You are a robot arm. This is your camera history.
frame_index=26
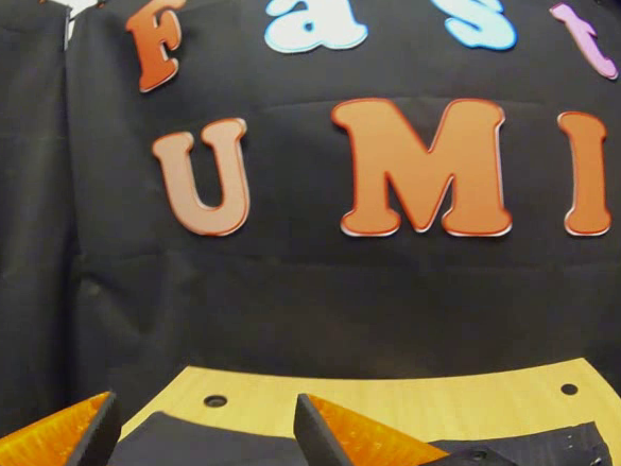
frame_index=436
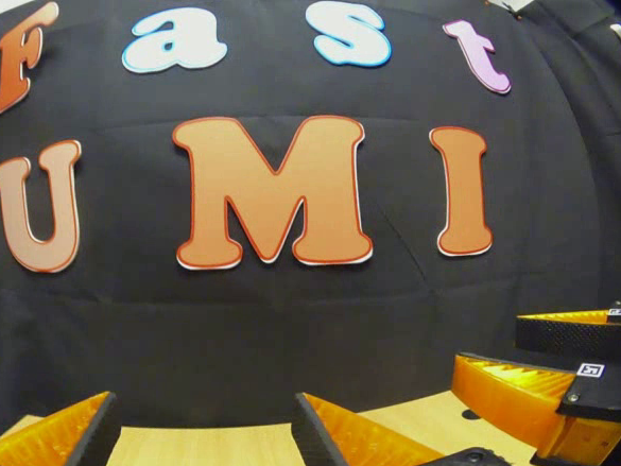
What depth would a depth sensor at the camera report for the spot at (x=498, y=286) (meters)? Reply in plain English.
It's 0.627 meters away.
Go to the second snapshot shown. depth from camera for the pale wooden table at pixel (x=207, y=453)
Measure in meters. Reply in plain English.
About 0.493 meters.
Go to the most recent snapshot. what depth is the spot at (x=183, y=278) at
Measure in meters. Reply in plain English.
0.566 meters or so.
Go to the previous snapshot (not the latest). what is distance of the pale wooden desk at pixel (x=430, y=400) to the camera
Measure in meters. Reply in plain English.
Roughly 0.662 meters.
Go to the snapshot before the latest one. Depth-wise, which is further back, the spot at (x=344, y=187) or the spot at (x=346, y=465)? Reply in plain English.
My answer is the spot at (x=344, y=187).
